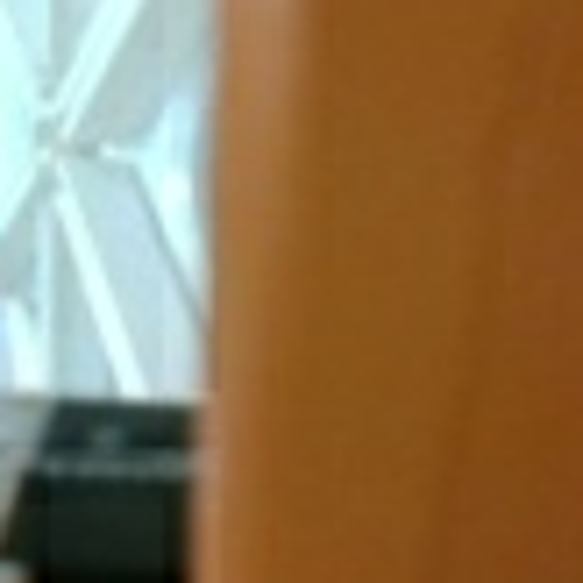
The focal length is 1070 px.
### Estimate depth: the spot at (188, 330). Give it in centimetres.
14.4 centimetres

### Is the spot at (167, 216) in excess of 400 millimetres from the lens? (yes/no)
No

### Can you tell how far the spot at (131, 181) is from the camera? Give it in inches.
6.4 inches

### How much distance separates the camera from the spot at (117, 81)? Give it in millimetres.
147 millimetres

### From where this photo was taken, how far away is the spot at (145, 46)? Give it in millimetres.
138 millimetres

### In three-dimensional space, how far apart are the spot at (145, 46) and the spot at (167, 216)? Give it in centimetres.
2.8 centimetres

